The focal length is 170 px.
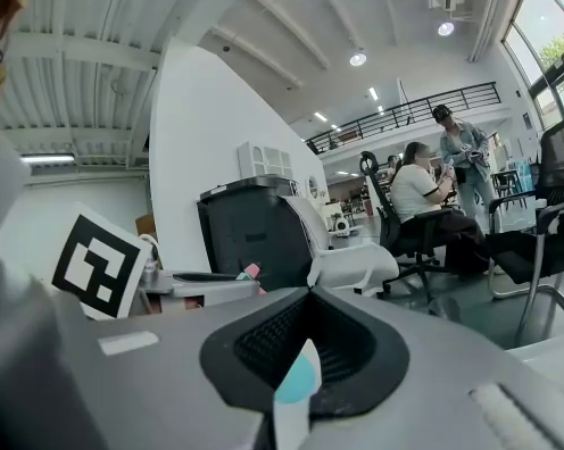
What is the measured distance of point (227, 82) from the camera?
2205mm

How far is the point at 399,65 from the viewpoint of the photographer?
293.9cm

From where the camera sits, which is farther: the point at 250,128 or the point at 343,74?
the point at 343,74

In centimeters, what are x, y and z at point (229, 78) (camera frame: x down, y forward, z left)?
(-234.8, 222.5, 96.6)

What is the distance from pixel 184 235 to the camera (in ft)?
3.198

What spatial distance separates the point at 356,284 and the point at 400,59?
19.985 ft

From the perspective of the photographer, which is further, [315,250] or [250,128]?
[250,128]

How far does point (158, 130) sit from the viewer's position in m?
0.852

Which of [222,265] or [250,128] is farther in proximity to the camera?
[250,128]

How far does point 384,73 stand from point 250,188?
5.899 m

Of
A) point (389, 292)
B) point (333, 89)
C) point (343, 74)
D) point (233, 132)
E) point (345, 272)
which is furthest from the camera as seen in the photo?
point (333, 89)

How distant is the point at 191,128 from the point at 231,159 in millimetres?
1136

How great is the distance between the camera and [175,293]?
130mm

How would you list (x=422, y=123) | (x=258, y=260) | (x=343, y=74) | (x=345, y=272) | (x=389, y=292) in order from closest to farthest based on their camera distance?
(x=345, y=272)
(x=258, y=260)
(x=389, y=292)
(x=422, y=123)
(x=343, y=74)

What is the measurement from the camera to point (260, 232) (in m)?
0.918

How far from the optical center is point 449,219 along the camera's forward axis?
2.590 ft

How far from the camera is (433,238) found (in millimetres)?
844

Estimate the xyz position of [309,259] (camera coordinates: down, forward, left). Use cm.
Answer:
(23.2, 112.3, -18.0)

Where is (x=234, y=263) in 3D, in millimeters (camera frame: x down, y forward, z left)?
(223, 1005, 276)

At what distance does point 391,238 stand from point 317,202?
2795mm

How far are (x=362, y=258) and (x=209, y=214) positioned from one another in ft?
3.009

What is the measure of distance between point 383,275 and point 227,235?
34.07 inches

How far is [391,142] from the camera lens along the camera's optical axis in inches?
150.31
